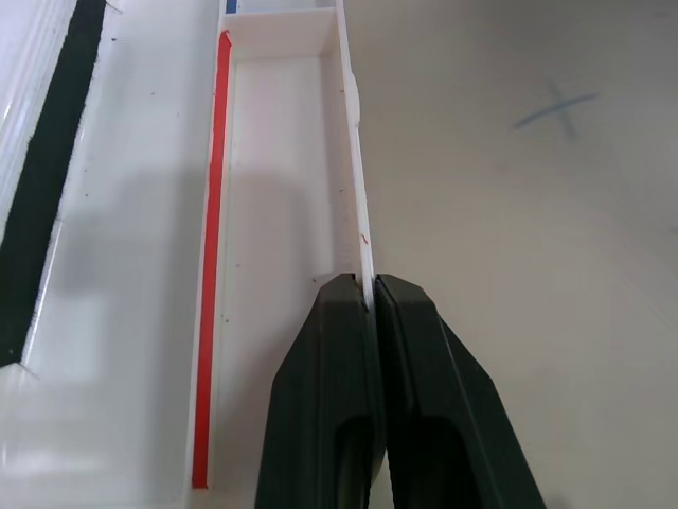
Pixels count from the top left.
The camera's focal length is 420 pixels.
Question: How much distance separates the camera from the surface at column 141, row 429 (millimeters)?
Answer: 96 millimeters

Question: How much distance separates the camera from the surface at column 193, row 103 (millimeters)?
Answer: 135 millimeters

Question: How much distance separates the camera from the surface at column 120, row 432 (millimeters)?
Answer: 96 millimeters

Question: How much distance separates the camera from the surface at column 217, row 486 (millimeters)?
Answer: 87 millimeters

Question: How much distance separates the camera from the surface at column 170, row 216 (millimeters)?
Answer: 119 millimeters

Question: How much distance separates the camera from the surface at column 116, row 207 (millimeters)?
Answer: 119 millimeters

